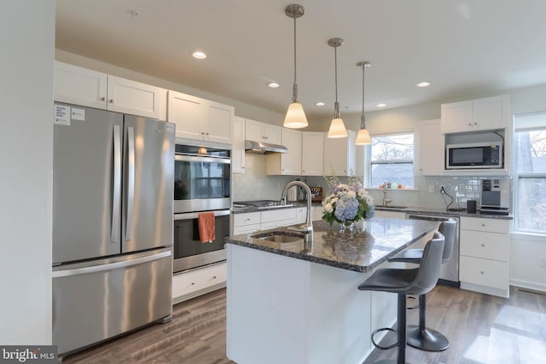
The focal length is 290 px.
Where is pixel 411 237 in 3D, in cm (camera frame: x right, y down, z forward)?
(99, 40, 208)

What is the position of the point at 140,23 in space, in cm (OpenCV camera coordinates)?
(-105, -125, 228)

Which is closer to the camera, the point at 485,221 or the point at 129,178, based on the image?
the point at 129,178

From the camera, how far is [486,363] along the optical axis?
215 cm

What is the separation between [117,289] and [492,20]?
362 centimetres

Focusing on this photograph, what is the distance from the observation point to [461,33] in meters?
2.39

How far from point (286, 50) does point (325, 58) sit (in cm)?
43

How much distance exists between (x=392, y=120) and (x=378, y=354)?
370 centimetres

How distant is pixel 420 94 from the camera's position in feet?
13.3

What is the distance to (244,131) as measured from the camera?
13.7ft

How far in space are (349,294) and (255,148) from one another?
264cm

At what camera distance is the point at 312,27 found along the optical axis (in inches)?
91.2

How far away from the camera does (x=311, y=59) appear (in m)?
2.93

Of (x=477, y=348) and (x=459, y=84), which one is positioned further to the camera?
(x=459, y=84)

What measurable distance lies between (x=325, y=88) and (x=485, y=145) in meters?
2.21

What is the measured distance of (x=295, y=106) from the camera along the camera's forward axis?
214 cm

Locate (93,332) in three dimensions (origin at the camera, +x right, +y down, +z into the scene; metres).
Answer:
(-1.39, 1.17, 2.24)

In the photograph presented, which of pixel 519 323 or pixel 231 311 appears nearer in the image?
pixel 231 311

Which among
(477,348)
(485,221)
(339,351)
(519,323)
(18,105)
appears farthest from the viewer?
(485,221)

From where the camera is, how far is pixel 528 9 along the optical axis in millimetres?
2046

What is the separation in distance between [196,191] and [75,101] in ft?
4.49

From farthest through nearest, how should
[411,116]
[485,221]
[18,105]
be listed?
[411,116]
[485,221]
[18,105]

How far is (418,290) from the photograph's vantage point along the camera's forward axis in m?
1.74
